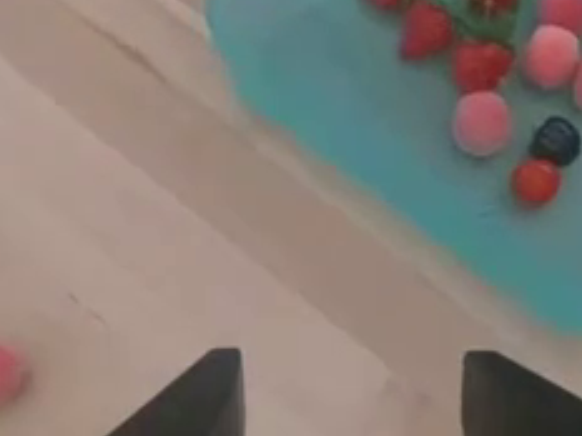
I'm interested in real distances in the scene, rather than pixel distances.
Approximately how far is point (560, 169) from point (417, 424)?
159mm

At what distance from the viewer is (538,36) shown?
0.44m

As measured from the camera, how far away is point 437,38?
1.467 feet

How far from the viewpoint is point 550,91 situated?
0.45 m

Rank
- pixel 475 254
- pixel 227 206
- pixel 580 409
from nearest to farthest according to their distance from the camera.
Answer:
1. pixel 580 409
2. pixel 475 254
3. pixel 227 206

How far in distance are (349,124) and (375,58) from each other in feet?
0.28

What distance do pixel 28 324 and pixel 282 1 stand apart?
0.732ft

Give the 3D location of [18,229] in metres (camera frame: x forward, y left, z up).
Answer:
(0.433, 0.144, -0.006)

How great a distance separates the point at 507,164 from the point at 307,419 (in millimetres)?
174

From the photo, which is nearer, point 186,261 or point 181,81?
point 186,261

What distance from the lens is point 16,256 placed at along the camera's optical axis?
0.43 meters

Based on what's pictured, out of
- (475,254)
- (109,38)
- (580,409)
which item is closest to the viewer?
(580,409)

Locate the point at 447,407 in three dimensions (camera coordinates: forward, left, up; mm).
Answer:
(390, -76, -92)

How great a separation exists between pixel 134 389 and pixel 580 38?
313mm

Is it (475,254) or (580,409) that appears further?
(475,254)

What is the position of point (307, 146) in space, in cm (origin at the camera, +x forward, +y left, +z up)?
(44.8, -0.9, 3.9)

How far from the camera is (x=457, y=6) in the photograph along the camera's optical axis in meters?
0.46

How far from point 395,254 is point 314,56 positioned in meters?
0.13

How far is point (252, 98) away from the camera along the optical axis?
1.465 ft

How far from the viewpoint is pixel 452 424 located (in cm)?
38.7

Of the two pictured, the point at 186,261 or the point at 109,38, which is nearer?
the point at 186,261

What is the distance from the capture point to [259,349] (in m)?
0.40

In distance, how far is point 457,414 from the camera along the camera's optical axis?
0.39 metres
